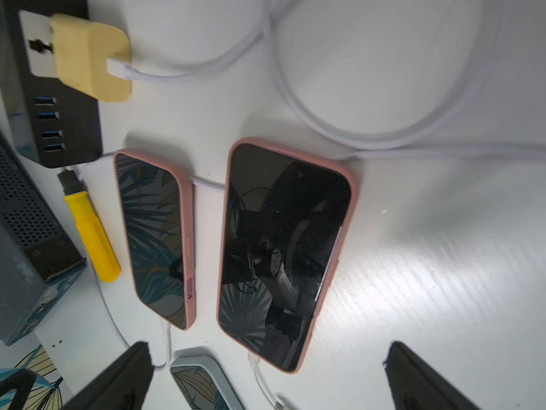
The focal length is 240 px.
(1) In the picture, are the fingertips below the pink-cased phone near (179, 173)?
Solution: Yes.
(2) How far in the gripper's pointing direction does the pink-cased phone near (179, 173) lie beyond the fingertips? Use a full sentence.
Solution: The approach depth from the fingertips to the pink-cased phone near (179, 173) is about 10.2 centimeters.
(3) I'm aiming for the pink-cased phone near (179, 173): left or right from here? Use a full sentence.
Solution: Measured against the claw, the pink-cased phone near (179, 173) lies left.
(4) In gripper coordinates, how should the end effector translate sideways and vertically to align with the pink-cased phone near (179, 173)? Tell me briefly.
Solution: Move 6.3 centimeters to the left and 3.6 centimeters up.
